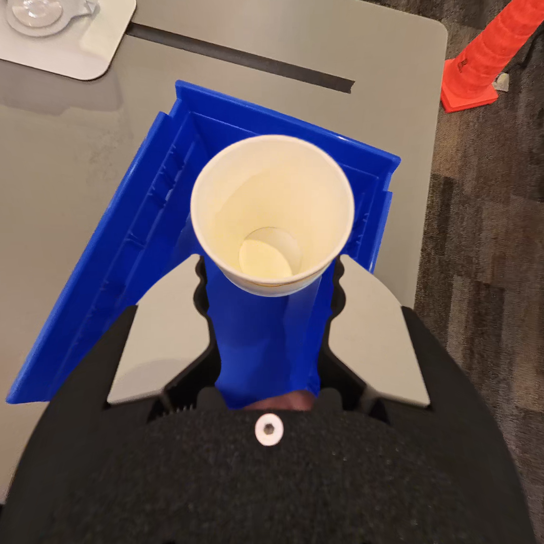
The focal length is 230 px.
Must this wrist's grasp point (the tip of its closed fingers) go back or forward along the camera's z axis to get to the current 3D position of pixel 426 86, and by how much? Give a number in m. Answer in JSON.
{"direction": "forward", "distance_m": 0.202}

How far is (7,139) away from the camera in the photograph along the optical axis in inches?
11.43

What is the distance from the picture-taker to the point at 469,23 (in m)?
1.340

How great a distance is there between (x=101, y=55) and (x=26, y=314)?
0.354 meters

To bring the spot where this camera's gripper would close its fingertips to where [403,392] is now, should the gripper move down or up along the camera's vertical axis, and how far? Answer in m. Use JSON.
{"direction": "down", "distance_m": 0.042}

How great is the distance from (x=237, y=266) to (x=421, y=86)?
0.414 metres

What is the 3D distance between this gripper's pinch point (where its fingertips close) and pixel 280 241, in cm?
3.7

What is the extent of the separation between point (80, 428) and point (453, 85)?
1.815 meters

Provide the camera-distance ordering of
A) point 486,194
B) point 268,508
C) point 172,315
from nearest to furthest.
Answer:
point 268,508 → point 172,315 → point 486,194

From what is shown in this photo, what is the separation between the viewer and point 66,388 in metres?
0.060

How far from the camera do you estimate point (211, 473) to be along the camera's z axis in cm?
4.3

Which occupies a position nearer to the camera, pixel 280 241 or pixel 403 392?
pixel 403 392

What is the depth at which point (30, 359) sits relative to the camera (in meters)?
0.157

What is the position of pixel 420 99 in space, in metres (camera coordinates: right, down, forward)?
(0.222, -0.258, 0.341)

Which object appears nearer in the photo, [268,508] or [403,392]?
[268,508]

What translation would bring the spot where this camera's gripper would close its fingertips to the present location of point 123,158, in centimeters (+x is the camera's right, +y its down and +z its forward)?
(-19.2, -13.7, 15.3)

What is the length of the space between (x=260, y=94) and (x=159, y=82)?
0.461 ft

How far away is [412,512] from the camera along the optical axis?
3.9cm

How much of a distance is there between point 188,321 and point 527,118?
6.679 ft

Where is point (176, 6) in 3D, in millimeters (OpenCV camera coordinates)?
(-143, -399, 343)

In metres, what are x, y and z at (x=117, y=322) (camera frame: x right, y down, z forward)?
(-0.054, 0.018, 0.080)

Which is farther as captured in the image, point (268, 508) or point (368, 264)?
point (368, 264)

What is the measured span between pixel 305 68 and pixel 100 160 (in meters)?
0.316

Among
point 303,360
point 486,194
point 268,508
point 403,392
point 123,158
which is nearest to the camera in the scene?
point 268,508

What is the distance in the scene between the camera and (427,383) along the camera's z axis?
0.204 feet

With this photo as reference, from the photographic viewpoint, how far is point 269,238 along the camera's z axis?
6.98 inches

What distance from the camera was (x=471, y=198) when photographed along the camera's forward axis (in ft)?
3.767
